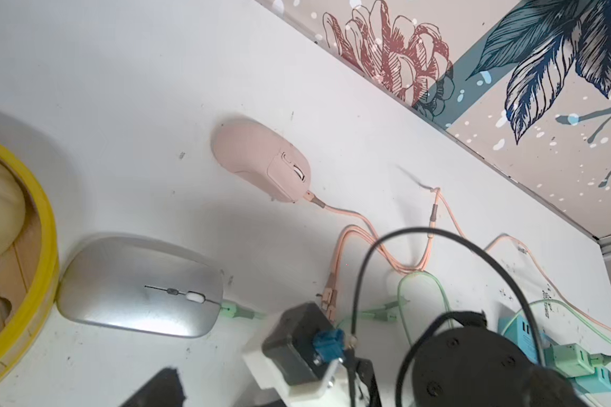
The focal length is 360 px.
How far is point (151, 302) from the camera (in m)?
0.269
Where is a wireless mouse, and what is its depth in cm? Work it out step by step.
Pixel: (252, 152)
Edge pixels: (217, 130), (309, 186)
Span in the image = √((309 - 217)² + (186 - 130)²) = 108 px
Real span ≈ 10.9 cm
Depth = focal length · real span / span in the image = 360 · 10.9 / 108 = 36.3 cm
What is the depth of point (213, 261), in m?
0.324
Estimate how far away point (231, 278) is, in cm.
32.7
